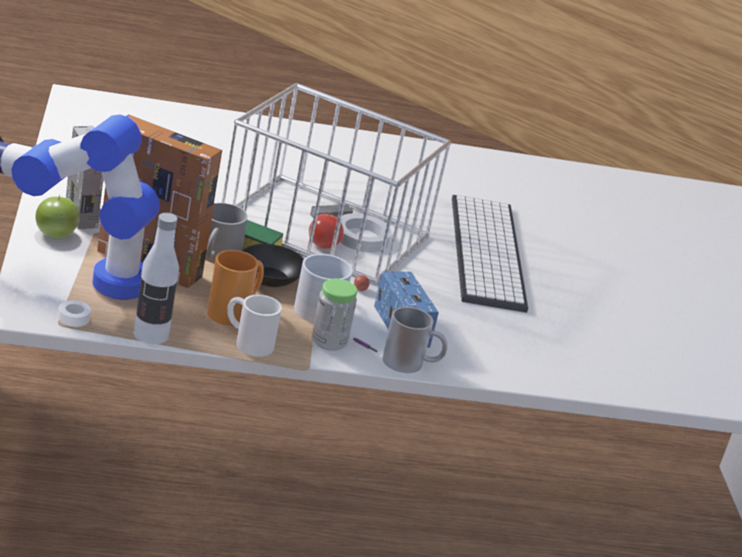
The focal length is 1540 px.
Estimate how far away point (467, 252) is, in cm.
309.8
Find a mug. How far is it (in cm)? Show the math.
Location: (233, 283)
Edge pixels: (212, 284), (256, 292)
Size in pixels = sqrt((256 - 212)^2 + (292 - 284)^2) = 45 px
Real size ≈ 7.9 cm
Distance = focal length * real size / size in pixels = 1540 * 7.9 / 45 = 270.4 cm
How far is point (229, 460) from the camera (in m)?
3.751
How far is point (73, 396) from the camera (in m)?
3.855
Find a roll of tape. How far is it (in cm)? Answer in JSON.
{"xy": [370, 226], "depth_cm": 312.8}
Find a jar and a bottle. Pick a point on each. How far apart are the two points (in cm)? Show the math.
Jar: pixel (335, 314), depth ≈ 267.4 cm
Bottle: pixel (158, 285), depth ≈ 257.0 cm
Offset across the image ≈ 29.7 cm
Depth offset = 267.4 - 257.0 = 10.4 cm
Straight-line distance = sqrt(offset across the image^2 + depth offset^2) = sqrt(29.7^2 + 10.4^2) = 31.5 cm
